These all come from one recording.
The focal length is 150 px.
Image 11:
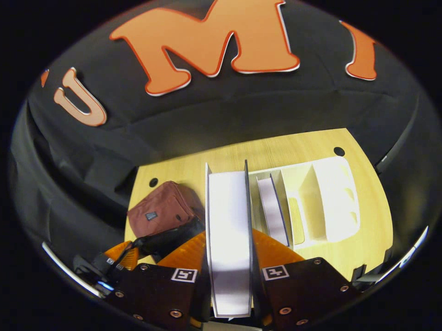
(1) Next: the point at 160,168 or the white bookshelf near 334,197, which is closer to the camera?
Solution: Should be the white bookshelf near 334,197.
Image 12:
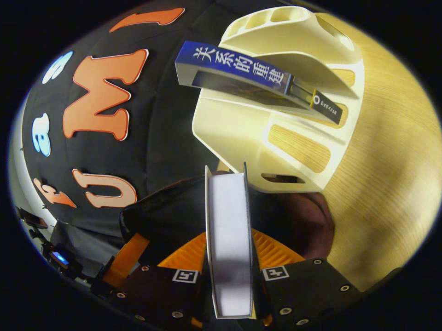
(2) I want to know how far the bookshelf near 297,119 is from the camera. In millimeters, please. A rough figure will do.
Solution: About 249 millimeters.
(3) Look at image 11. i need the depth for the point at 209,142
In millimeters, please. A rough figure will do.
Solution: Depth: 537 millimeters.
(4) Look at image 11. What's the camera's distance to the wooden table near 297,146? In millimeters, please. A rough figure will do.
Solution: I'd estimate 542 millimeters.
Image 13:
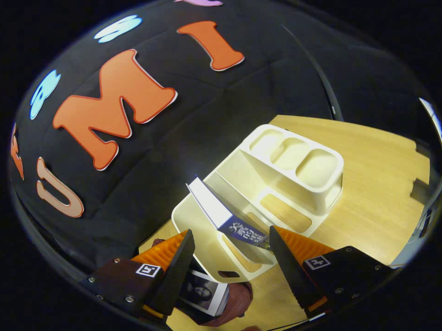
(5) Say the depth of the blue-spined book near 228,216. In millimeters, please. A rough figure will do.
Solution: 157 millimeters.
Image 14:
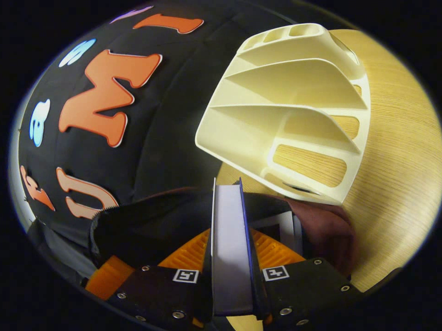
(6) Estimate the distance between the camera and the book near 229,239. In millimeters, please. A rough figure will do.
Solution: It's 114 millimeters away.
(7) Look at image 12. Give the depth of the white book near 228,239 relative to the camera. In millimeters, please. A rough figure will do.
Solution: 103 millimeters from the camera.
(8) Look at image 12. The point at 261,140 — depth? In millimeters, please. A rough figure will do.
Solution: The depth is 344 millimeters.
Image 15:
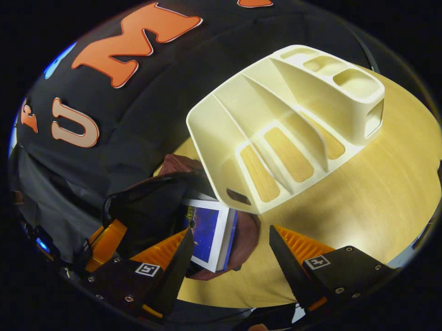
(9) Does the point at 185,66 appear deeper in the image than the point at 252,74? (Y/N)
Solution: Y.
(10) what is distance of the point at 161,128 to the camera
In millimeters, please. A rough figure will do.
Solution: Somewhere near 527 millimeters.
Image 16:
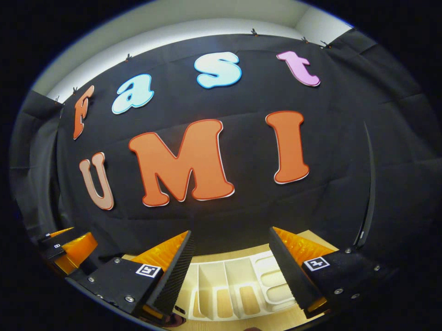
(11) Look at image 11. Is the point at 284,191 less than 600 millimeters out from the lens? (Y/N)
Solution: Y.
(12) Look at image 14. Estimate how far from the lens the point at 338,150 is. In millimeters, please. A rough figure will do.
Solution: It's about 183 millimeters away.
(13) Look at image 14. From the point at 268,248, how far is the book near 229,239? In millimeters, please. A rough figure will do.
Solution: Roughly 35 millimeters.
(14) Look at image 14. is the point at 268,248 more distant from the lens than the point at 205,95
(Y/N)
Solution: N.
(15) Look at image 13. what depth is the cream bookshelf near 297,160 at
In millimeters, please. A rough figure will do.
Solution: 254 millimeters.
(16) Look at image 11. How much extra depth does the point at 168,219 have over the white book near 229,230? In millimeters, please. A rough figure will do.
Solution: 309 millimeters.
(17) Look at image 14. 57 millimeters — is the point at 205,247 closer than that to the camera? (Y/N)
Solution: N.
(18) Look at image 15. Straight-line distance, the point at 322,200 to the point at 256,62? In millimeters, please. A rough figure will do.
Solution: About 349 millimeters apart.
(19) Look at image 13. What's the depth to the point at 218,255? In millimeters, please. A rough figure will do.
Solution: It's roughly 310 millimeters from the lens.
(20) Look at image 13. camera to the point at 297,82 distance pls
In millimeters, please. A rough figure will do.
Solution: The camera is 550 millimeters from the point at 297,82.
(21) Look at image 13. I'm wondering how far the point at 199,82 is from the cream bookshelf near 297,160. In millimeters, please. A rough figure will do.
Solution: They're about 382 millimeters apart.
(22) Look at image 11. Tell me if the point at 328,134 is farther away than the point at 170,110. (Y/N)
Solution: Y.
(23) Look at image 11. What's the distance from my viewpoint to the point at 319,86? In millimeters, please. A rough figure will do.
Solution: Maybe 271 millimeters.
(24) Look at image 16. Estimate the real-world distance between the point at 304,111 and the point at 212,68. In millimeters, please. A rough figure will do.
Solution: About 422 millimeters.
